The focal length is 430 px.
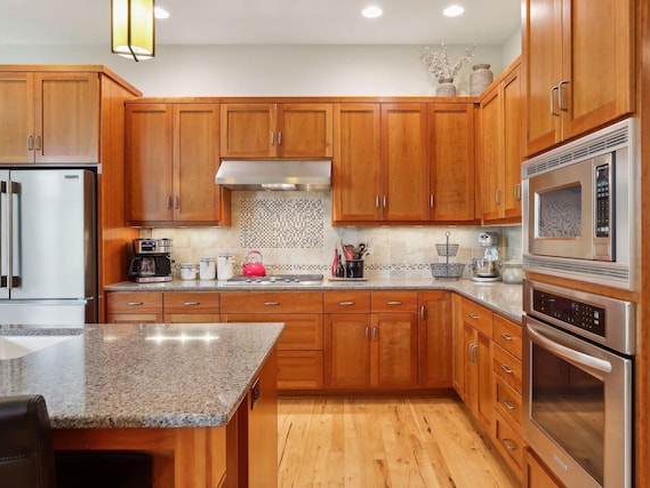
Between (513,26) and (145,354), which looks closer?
(145,354)

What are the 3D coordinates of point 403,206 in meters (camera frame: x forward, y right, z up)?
(3.56, 0.65, 0.31)

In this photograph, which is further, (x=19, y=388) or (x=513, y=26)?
(x=513, y=26)

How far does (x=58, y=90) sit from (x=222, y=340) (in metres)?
2.78

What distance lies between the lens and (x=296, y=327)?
10.8 feet

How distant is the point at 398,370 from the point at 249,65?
9.56 feet

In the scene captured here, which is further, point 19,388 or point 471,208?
point 471,208

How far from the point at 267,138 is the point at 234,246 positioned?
3.34 ft

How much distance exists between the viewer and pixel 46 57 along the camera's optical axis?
395cm

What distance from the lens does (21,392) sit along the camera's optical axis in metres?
1.03

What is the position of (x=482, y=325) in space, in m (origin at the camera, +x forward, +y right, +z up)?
(2.56, 0.94, -0.48)

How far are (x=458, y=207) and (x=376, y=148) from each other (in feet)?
2.75

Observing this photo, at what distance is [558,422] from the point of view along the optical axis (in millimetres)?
1491

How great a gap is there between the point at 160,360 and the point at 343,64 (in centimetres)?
329

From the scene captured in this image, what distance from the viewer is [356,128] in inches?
140

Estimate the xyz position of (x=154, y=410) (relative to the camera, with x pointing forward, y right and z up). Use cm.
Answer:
(91, -35, -35)

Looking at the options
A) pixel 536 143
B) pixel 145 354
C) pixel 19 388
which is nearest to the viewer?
pixel 19 388

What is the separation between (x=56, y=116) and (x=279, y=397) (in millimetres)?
2710

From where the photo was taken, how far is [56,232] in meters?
3.15

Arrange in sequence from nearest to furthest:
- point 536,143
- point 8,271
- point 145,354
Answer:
point 145,354
point 536,143
point 8,271

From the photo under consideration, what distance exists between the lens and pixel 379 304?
3.29 metres

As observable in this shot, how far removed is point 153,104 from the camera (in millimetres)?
3620

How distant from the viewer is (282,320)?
329cm
